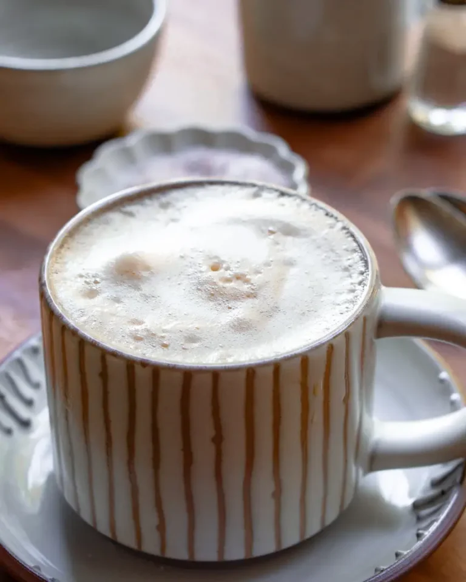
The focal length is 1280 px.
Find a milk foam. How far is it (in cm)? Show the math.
Location: (210, 274)
Endpoints: (50, 279), (368, 270)
Apparent size = sqrt((368 - 50)**2 + (279 - 270)**2) = 318 px
Physical size ~ 8.3 cm
Distance from the camera = focal length * physical size / apparent size = 1280 * 8.3 / 318 = 33.4 cm
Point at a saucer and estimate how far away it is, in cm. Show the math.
Location: (189, 160)
Endpoints: (78, 170), (300, 157)
Apparent size = sqrt((300 - 78)**2 + (170 - 157)**2) = 222 px
Physical size ~ 9.0 cm
Distance from the camera = focal length * physical size / apparent size = 1280 * 9.0 / 222 = 51.9 cm
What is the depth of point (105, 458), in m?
0.321
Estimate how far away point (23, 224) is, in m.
0.500
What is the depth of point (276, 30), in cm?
54.0
